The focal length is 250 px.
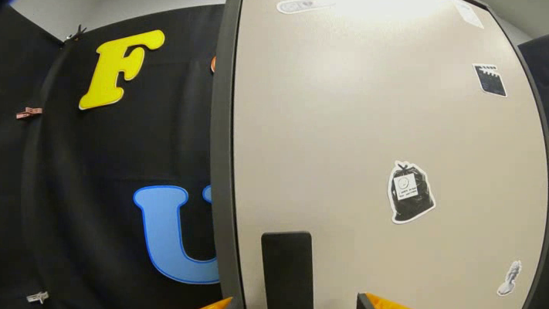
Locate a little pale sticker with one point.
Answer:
(510, 278)

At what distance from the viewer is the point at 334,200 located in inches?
6.15

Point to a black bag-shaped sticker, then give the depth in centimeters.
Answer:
[412, 191], 15.5 centimeters

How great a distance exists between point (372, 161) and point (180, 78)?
64.7 cm

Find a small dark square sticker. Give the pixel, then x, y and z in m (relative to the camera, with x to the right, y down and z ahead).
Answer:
[490,79], at (0.200, -0.095, 0.166)

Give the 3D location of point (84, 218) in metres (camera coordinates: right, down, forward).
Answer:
(-0.530, 0.169, 0.530)

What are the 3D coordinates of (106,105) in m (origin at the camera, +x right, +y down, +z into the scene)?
(-0.487, -0.184, 0.609)

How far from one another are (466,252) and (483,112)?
0.139 m

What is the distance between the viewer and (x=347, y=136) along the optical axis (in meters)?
0.163

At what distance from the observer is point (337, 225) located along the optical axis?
0.153 meters

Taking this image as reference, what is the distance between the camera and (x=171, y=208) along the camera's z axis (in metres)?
0.578

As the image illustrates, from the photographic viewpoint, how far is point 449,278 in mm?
141

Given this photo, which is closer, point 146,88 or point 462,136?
point 462,136

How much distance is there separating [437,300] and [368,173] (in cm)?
13.7

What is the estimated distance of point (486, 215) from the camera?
14.8 centimetres

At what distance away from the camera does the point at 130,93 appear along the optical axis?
2.049ft

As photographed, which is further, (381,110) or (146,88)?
(146,88)

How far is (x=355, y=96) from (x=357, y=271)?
0.458 ft

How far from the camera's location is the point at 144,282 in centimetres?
51.5
